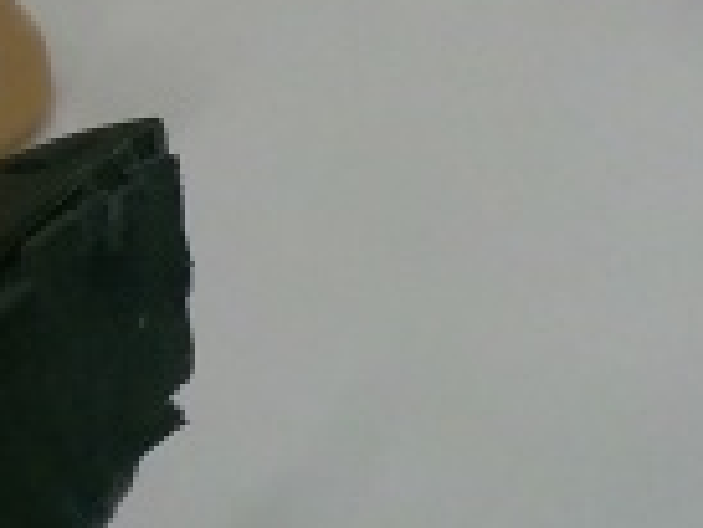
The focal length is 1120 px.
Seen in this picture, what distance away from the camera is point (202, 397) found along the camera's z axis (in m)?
0.25

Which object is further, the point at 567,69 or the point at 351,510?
the point at 567,69

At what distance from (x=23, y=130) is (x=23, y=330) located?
0.25 m

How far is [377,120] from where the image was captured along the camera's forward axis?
0.32 m

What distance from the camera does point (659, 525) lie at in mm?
209

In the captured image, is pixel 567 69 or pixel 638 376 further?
pixel 567 69

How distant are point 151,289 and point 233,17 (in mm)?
282

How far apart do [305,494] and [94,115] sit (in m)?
0.15

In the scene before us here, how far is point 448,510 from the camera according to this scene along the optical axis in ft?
0.72

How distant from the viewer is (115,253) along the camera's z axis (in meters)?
0.09

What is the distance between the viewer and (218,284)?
10.75 inches

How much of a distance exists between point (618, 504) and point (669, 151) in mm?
114

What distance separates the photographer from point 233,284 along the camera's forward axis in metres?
0.27

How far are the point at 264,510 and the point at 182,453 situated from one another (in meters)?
0.02

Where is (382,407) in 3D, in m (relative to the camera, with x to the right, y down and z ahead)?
(0.007, 0.029, 0.239)

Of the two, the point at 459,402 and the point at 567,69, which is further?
the point at 567,69

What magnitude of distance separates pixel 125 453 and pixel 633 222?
20.1cm

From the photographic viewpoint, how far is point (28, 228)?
8.1 centimetres

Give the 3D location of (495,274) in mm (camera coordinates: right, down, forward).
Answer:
(34, 3, 264)

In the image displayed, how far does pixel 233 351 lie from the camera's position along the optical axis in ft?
0.84

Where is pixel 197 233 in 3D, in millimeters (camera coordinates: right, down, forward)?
(-35, -8, 287)
